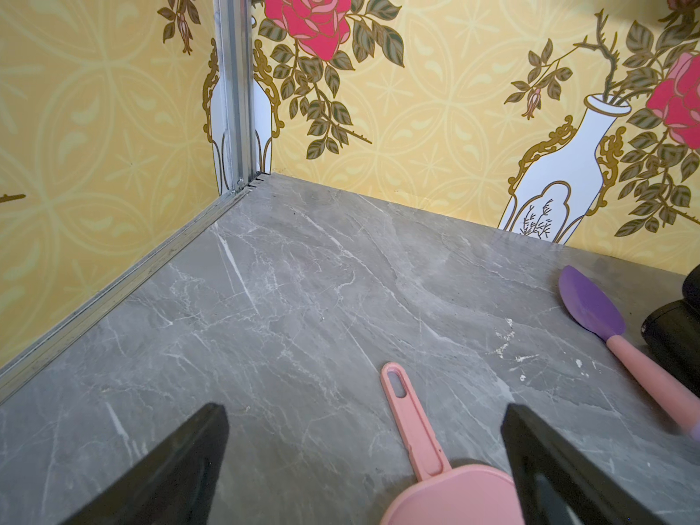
| depth at the surface at (17, 246) | 242mm |
| the surface at (141, 488) ↔ the surface at (508, 490) distance | 209mm |
| camera depth of the surface at (508, 490) | 187mm |
| true distance the surface at (157, 60) to the surface at (17, 246) | 223mm |
